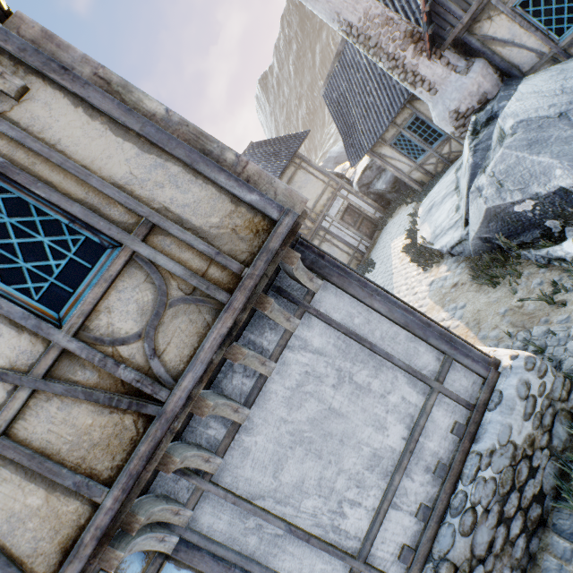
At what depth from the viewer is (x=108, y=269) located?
2.26 metres

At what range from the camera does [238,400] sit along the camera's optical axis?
9.53ft

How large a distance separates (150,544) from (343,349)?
2.49m

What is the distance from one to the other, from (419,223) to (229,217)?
9286 millimetres

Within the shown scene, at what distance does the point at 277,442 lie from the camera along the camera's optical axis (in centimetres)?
292

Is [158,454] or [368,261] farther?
[368,261]

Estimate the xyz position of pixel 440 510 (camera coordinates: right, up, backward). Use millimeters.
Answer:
(1664, -2416, -3086)

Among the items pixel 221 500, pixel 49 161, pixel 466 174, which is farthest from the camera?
pixel 466 174

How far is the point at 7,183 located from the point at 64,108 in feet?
2.49

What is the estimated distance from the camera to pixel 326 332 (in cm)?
314

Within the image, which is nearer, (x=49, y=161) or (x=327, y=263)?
(x=49, y=161)

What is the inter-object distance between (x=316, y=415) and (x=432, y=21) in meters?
9.21

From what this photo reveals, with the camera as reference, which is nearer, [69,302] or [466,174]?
[69,302]

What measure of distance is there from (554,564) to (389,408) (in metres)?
2.15

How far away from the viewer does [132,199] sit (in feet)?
7.69

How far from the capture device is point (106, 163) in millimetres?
2379

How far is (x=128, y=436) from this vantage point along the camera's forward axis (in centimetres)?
218

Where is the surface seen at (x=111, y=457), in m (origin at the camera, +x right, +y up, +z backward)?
(-1.31, -1.28, -2.14)

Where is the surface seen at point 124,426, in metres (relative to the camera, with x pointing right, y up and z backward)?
(-1.24, -1.07, -2.18)

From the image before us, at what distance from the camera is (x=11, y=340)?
2.12 m

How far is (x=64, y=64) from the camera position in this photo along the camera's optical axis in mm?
2496

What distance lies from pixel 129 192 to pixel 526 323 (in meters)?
5.79

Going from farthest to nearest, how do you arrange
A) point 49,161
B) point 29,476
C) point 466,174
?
point 466,174
point 49,161
point 29,476
